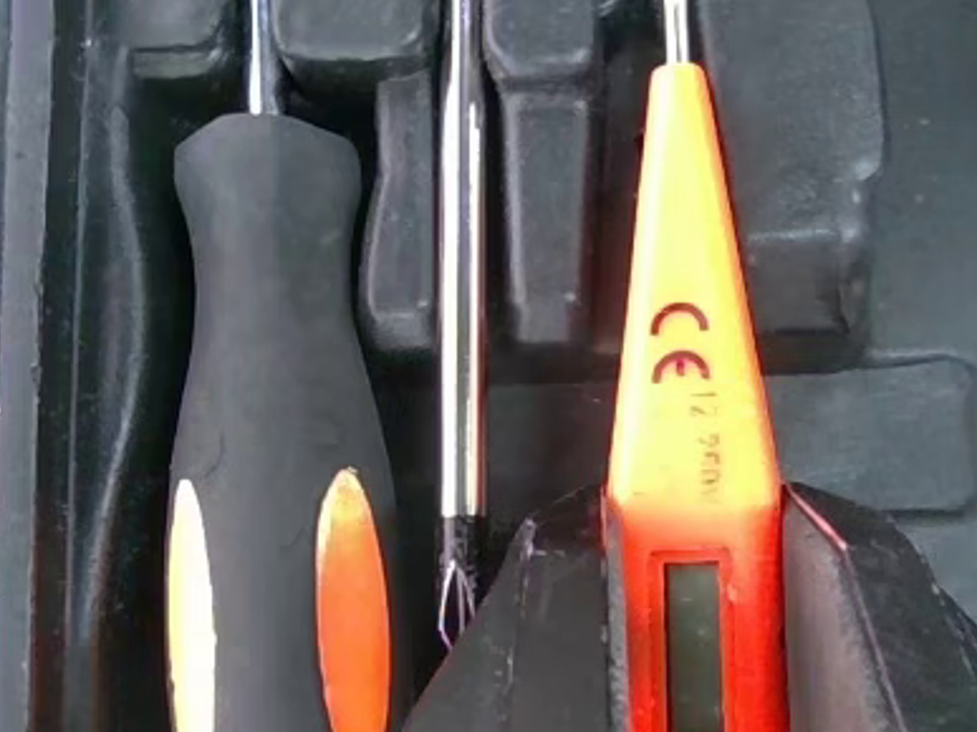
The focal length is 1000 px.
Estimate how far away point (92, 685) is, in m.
0.097
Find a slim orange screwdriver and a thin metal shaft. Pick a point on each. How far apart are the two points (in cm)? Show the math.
Slim orange screwdriver: at (695, 483), depth ≈ 9.2 cm
Thin metal shaft: at (256, 74), depth ≈ 10.8 cm
Offset across the image ≈ 6.4 cm
Depth offset = 10.8 - 9.2 = 1.6 cm
Distance = √(offset across the image² + depth offset²) = √(6.4² + 1.6²) = 6.6 cm
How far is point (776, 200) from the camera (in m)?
0.103
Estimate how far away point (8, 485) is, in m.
0.094
